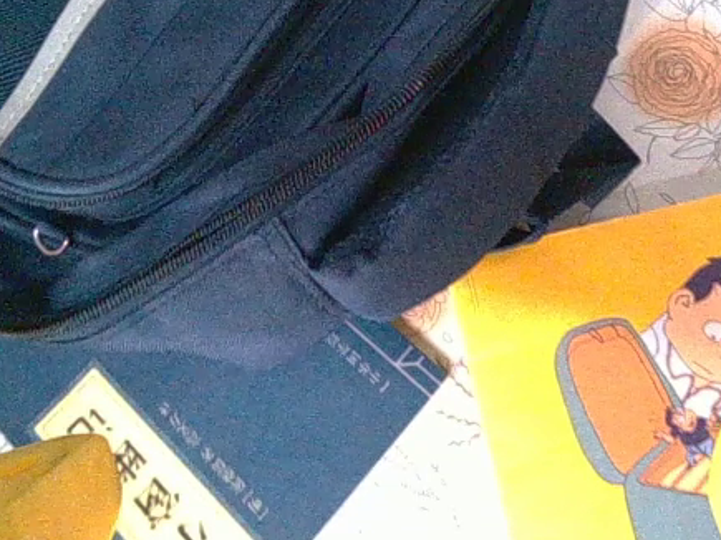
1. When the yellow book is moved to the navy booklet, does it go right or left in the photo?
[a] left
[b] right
[a]
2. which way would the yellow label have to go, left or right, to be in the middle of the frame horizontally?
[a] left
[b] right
[b]
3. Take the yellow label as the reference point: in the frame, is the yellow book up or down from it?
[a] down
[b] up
[b]
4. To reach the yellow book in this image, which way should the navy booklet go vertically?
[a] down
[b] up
[b]
